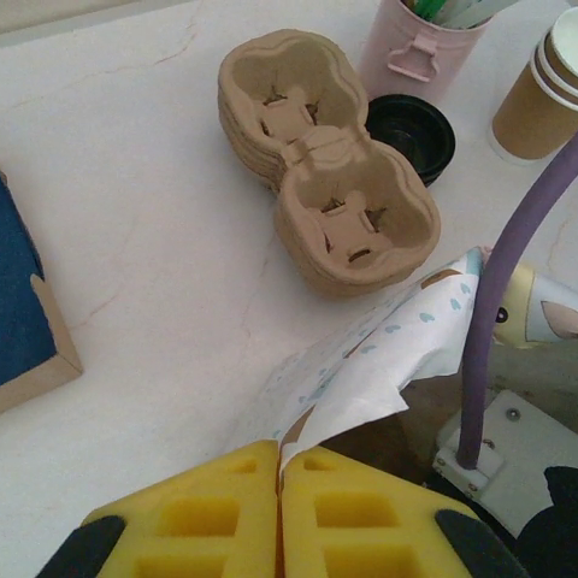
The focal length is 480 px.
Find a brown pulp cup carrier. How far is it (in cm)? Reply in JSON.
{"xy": [358, 217], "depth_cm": 37.9}
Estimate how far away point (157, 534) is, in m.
0.061
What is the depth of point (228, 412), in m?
0.350
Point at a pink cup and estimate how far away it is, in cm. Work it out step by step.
Pixel: (413, 57)
Endpoints: (367, 45), (460, 68)
Apparent size = sqrt((460 - 367)**2 + (68 - 45)**2) = 96 px
Actual size ~ 8.4 cm
Distance = focal length * actual size / apparent size = 480 * 8.4 / 96 = 42.0 cm
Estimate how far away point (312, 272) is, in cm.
33.2
